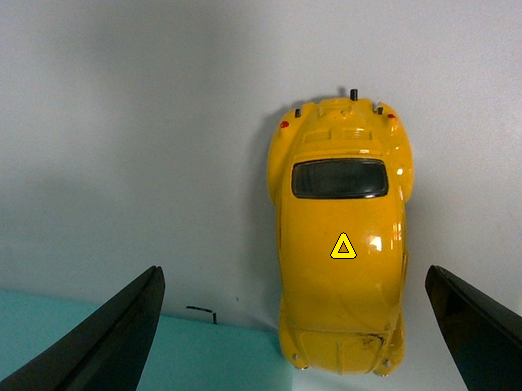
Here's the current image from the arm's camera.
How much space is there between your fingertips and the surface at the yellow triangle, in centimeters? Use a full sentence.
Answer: The separation between the fingertips and the surface at the yellow triangle measures 2.5 centimeters.
